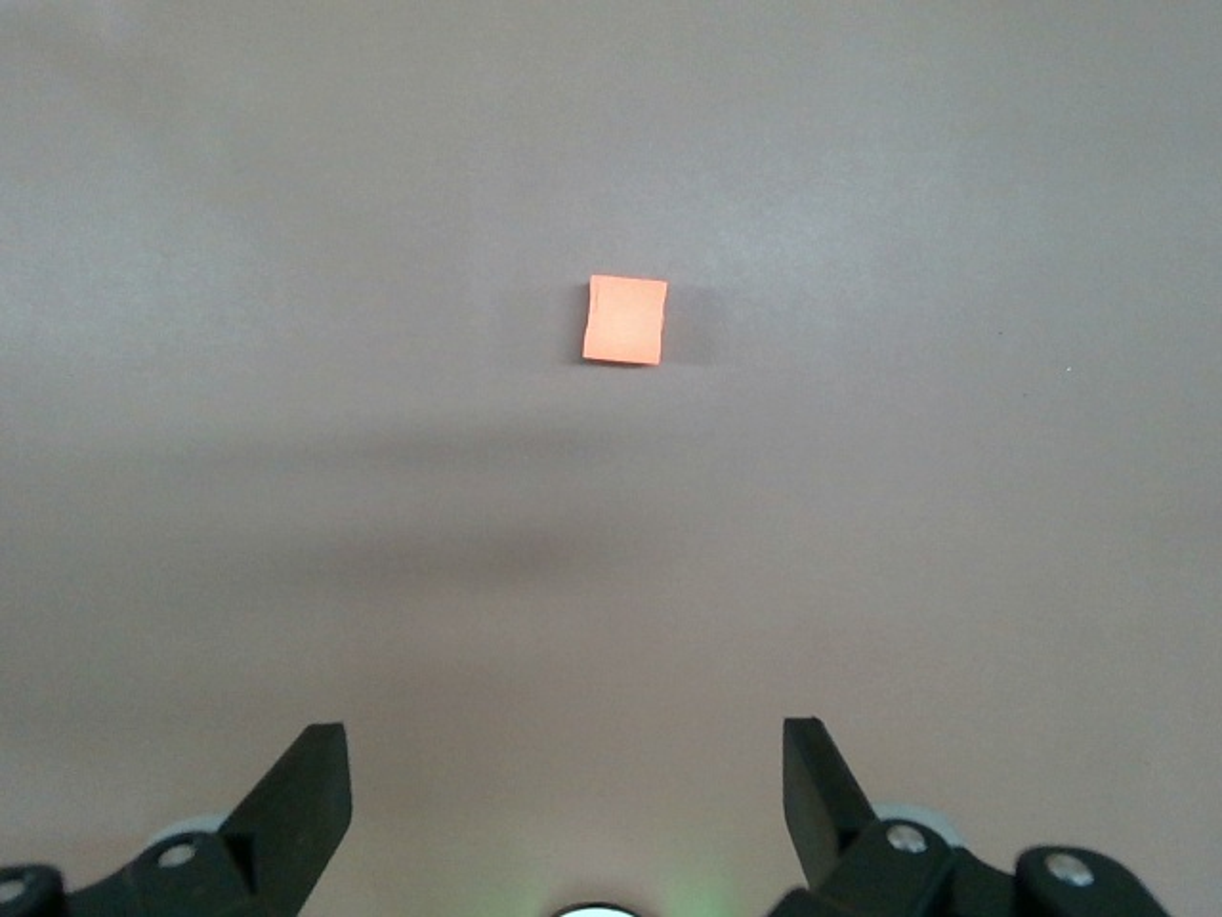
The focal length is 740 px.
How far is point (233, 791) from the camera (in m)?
0.727
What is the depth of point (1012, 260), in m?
0.605
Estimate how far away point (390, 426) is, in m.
0.652
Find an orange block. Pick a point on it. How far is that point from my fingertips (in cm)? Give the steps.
Where the fingertips would meet: pixel (567, 730), depth ≈ 16.4 cm
Orange block: pixel (625, 319), depth ≈ 57.3 cm
Forward = object depth − fingertip depth = 57.3 − 16.4 = 40.9 cm
Right of the fingertips ≈ 1.8 cm
Down from the fingertips ≈ -16.9 cm
Distance = √(forward² + right² + down²) = √(40.9² + 1.8² + (-16.9)²) = 44.3 cm
